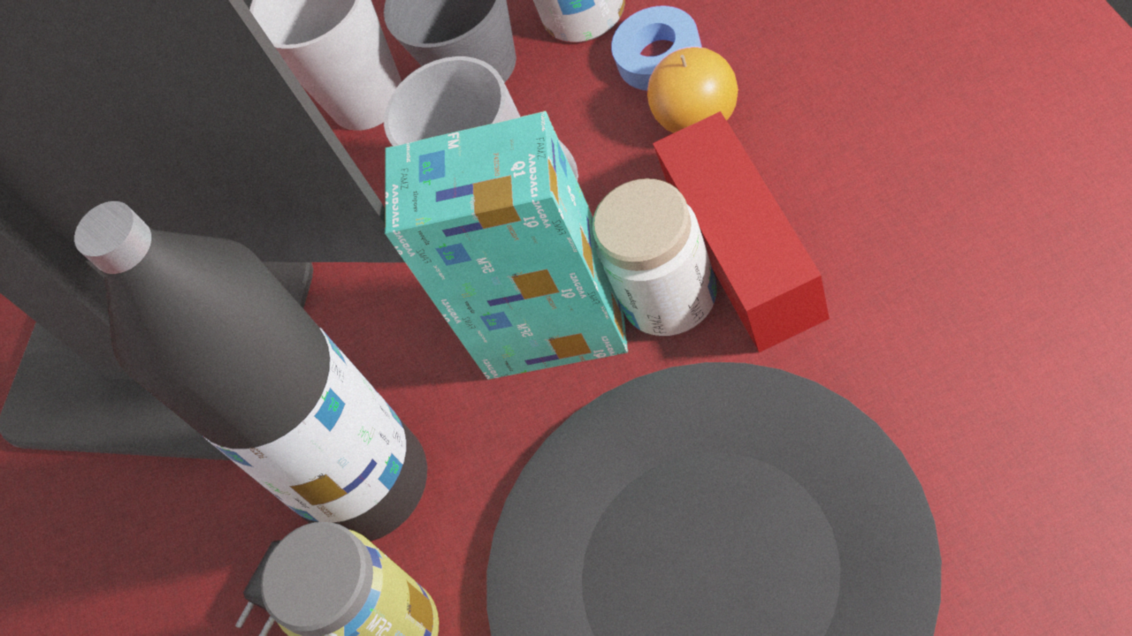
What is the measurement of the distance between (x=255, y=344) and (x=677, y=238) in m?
0.26

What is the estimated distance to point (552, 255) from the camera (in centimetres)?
75.8

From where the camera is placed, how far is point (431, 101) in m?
0.91

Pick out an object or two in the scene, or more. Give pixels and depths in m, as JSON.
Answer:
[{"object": "cup", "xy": [451, 25], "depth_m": 1.023}, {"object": "monitor", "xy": [167, 152], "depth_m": 0.712}]

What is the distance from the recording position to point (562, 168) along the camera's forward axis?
2.488 feet

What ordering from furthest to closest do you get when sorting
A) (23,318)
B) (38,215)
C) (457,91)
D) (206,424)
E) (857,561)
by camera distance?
(23,318) → (457,91) → (38,215) → (857,561) → (206,424)

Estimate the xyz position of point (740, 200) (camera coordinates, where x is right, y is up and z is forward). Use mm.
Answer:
(110, 74, 832)

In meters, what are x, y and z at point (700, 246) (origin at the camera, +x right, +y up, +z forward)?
(0.083, 0.044, 0.811)

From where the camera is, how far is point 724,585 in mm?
768

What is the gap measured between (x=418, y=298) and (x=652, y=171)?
0.19 m

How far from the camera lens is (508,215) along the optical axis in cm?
72.1

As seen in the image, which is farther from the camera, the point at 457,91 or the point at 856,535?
the point at 457,91

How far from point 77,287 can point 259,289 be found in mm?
235

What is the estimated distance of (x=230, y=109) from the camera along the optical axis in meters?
0.67

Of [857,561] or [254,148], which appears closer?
[254,148]

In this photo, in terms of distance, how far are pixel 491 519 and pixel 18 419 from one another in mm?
378

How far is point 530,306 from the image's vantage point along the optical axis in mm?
805

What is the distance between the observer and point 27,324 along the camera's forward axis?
1015 mm
